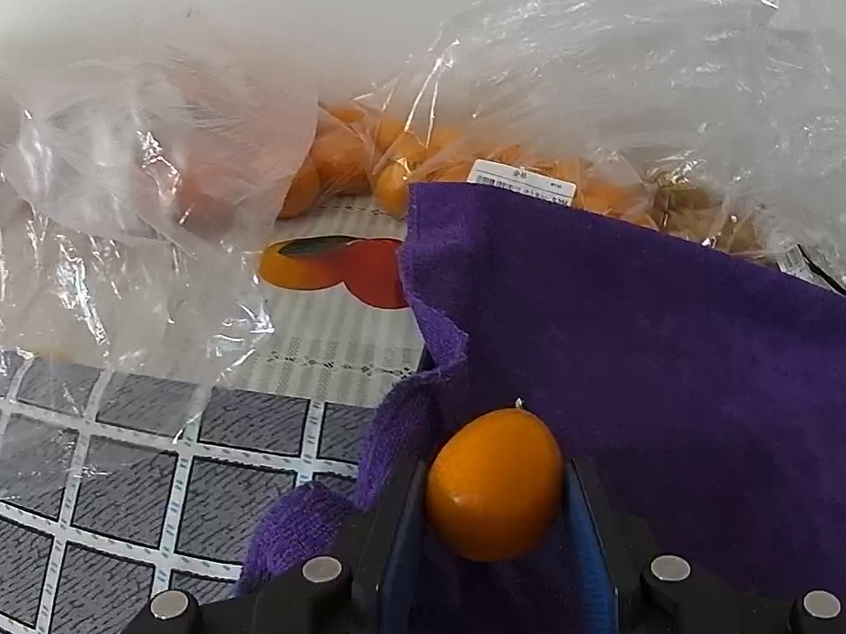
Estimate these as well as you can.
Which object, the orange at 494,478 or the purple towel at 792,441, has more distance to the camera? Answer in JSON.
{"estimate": "purple towel"}
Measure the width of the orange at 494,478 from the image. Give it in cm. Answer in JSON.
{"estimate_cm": 2.9}
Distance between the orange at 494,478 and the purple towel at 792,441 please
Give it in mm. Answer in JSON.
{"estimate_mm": 172}
